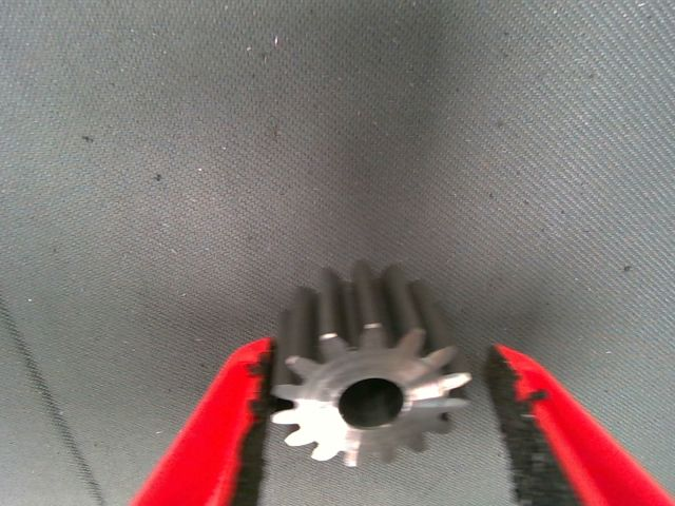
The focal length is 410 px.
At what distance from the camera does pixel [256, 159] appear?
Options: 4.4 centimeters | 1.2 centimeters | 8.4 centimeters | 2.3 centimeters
8.4 centimeters
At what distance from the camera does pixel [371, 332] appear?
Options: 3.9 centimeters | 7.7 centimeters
7.7 centimeters
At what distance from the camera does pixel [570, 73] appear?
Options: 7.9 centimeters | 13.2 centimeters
7.9 centimeters
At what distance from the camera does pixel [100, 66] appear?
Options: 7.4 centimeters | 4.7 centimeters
7.4 centimeters
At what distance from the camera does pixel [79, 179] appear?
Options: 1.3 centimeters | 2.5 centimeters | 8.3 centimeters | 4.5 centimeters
8.3 centimeters
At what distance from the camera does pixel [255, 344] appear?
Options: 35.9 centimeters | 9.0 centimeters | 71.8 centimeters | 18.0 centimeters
9.0 centimeters
